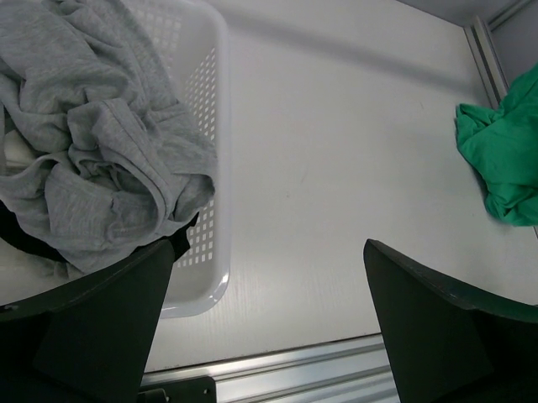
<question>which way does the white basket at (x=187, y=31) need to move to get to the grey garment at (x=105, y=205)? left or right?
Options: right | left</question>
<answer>left</answer>
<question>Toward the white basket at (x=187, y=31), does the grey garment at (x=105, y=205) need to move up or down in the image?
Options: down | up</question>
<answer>up</answer>
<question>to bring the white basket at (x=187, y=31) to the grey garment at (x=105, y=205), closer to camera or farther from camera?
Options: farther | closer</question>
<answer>closer</answer>
